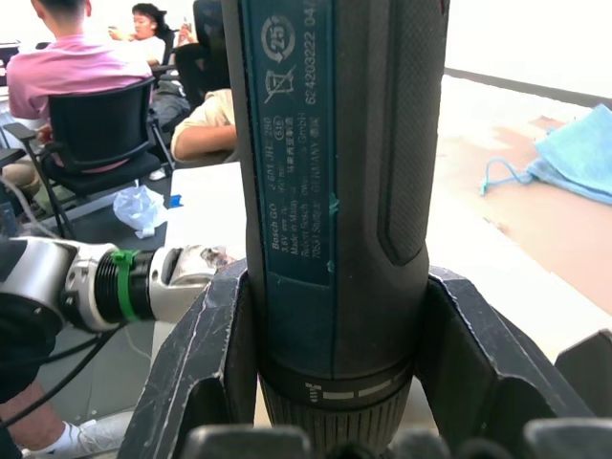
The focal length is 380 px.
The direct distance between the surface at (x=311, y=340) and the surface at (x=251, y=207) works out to 2.7 cm.
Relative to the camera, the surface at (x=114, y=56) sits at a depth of 123.6 cm.
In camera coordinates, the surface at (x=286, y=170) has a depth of 6.0 cm.
